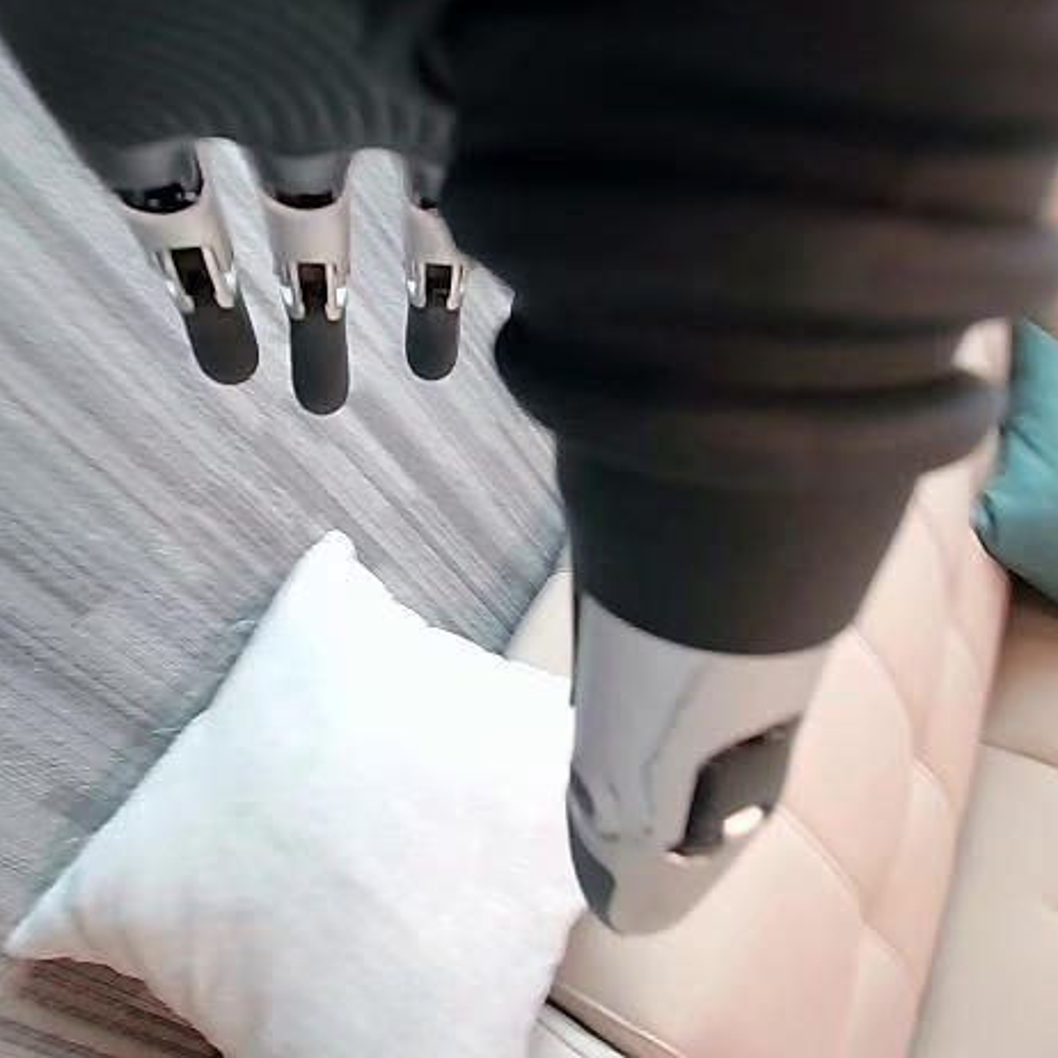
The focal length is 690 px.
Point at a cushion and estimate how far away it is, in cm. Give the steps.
Location: (335, 875)
Edge pixels: (175, 743), (547, 986)
Span in the image = √((547 − 175)² + (986 − 743)²) = 444 px
Actual span ≈ 33.2 cm
Distance from the camera = focal length × actual span ÷ span in the image = 690 × 33.2 ÷ 444 = 51.6 cm
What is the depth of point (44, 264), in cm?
55.9
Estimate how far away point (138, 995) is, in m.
0.598
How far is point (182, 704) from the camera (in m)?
0.626
